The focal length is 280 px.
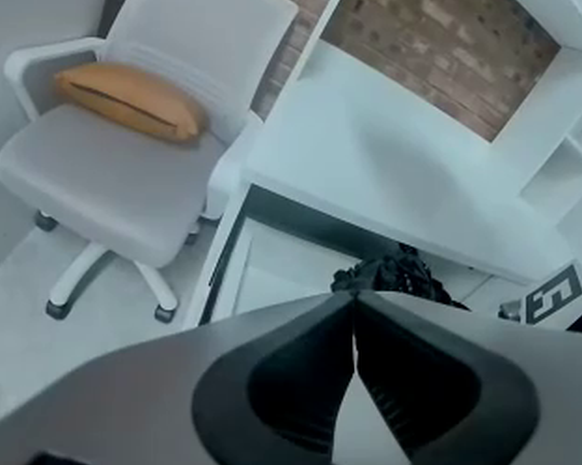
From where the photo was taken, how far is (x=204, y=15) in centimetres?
61.4

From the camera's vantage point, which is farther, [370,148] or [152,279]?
[152,279]

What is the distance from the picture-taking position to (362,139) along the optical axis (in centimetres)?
44.3

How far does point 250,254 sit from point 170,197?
0.298 metres

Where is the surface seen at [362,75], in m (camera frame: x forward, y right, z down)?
(0.669, 0.186, -0.426)

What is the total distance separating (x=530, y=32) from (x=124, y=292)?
4.981ft

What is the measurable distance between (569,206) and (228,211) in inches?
40.96

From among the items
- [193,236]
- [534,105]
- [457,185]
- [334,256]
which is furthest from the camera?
[193,236]

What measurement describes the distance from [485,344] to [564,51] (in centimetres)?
103.2

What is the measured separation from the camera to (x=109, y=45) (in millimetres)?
623

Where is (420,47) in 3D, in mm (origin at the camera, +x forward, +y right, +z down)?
(655, 374, -545)

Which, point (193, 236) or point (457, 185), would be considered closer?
point (457, 185)

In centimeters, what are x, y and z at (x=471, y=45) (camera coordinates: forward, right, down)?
(62.0, 54.3, -56.2)

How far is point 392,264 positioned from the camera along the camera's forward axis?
214 mm

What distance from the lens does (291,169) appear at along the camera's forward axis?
0.289m

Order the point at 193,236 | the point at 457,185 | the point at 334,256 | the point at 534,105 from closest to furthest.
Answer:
the point at 334,256 < the point at 457,185 < the point at 534,105 < the point at 193,236

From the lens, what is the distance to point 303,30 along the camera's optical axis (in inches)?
26.54

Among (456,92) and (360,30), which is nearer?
(360,30)

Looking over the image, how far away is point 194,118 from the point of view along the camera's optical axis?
0.644m

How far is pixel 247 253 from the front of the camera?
0.355 meters

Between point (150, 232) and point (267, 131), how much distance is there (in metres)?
0.361

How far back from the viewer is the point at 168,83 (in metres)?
0.663

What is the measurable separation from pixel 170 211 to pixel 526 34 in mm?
1154
